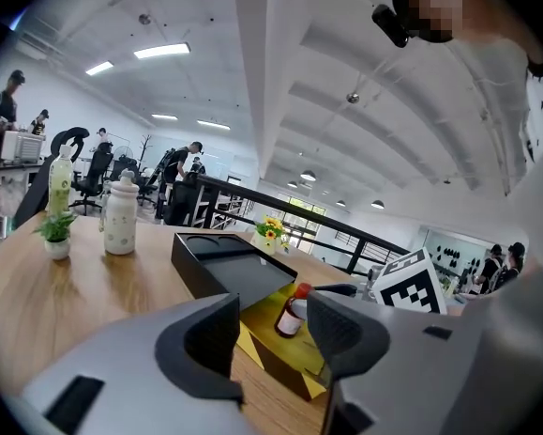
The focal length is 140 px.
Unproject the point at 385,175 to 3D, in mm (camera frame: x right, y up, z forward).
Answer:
(4406, 1679, 4505)

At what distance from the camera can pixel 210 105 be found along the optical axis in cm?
400.2

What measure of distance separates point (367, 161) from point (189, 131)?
666.7 cm

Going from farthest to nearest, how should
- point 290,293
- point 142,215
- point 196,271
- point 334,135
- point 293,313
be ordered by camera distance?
point 334,135 → point 142,215 → point 290,293 → point 196,271 → point 293,313

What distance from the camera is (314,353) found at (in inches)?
7.15

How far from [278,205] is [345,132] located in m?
3.942

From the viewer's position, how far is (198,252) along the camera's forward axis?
26.9 cm

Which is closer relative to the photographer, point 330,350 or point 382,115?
point 330,350

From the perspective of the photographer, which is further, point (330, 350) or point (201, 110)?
point (201, 110)

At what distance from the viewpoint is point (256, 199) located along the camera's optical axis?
3.598 ft

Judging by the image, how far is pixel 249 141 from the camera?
4998 millimetres

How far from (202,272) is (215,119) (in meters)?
5.975

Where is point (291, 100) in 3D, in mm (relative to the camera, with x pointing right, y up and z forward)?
(482, 2958, 2992)

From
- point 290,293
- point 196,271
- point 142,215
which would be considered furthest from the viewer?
point 142,215

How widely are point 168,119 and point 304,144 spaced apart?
530.4 cm

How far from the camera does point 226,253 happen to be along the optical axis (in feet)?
1.068

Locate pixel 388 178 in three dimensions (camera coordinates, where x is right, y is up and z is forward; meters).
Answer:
(4.578, 1.593, 4.536)

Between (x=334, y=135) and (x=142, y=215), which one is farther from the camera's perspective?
(x=334, y=135)

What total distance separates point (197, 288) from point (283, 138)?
573.6cm

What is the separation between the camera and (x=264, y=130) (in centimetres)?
239.8

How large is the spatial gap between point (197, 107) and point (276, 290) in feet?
20.689

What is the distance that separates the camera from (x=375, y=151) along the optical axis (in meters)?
3.647

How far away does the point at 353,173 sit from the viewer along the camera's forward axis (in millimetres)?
5160
